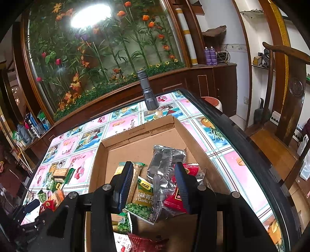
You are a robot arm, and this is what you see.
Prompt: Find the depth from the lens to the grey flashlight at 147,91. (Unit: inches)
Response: 16.1 inches.

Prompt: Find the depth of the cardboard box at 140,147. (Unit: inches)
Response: 11.4 inches.

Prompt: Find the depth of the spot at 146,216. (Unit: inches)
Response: 5.5 inches.

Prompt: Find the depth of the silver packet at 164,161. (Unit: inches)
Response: 7.8 inches.

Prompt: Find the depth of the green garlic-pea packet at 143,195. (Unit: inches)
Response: 5.9 inches.

